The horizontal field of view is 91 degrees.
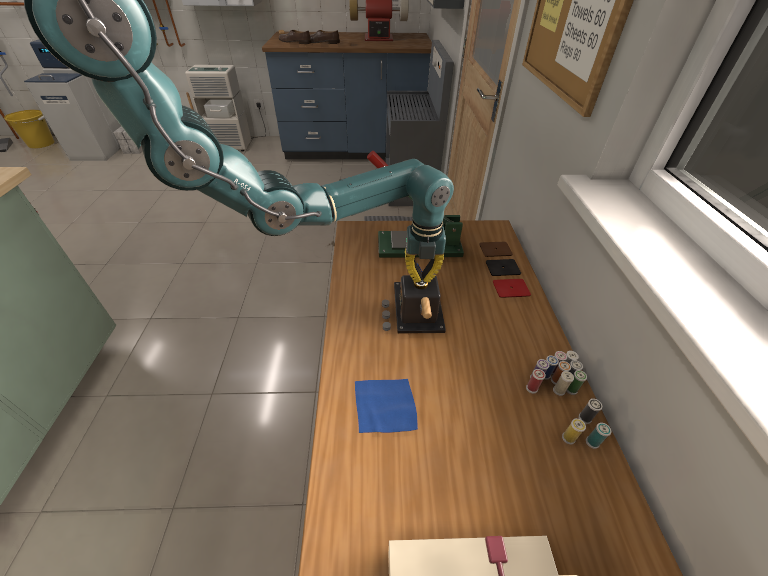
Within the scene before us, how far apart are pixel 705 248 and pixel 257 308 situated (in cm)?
186.6

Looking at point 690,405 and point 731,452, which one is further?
point 690,405

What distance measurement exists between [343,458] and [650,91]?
3.033 feet

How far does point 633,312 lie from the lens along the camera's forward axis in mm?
725

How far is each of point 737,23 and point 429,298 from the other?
2.334ft

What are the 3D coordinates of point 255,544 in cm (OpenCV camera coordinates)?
(-42.6, 85.1, 125.2)

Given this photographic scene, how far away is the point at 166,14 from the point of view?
10.083ft

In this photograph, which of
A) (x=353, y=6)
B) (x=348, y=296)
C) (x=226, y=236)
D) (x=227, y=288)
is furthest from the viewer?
(x=353, y=6)

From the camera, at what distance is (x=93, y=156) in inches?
129.40

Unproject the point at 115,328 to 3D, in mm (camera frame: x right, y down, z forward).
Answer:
(-1368, 206, 1924)

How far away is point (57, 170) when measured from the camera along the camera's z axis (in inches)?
124.88

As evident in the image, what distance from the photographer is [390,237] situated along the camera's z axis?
1.200 metres

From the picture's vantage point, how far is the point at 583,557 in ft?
1.979

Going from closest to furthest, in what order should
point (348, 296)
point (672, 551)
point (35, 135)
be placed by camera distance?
1. point (672, 551)
2. point (348, 296)
3. point (35, 135)

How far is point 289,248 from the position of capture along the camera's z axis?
2.431 metres

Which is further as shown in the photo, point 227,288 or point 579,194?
point 227,288

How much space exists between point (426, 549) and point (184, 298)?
76.78 inches

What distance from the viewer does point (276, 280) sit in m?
2.206

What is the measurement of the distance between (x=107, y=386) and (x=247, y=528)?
36.99 inches

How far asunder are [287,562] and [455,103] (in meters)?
2.299

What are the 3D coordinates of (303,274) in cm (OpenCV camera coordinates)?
(-47.9, -8.0, 224.8)

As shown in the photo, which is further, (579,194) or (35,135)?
(35,135)

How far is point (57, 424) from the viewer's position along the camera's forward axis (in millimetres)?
1547
